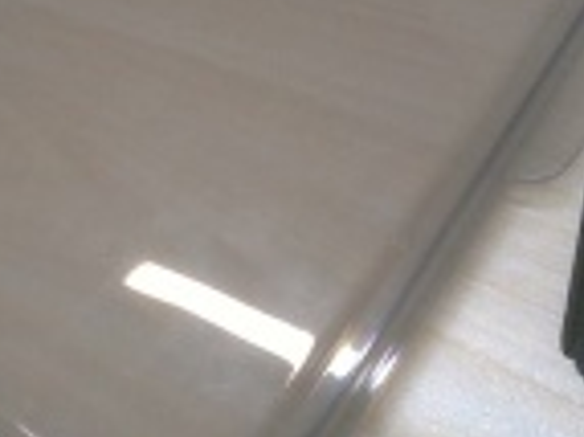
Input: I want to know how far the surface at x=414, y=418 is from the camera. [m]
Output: The camera is 0.154 m from the surface at x=414, y=418.
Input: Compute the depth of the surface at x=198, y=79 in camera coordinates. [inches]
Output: About 8.3 in from the camera.
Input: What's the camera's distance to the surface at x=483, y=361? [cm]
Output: The depth is 15.7 cm.
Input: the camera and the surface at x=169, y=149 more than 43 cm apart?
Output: no
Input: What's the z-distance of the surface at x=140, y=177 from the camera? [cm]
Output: Looks like 19.7 cm.
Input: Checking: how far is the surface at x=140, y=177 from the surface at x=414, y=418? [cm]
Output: My estimate is 8.0 cm.
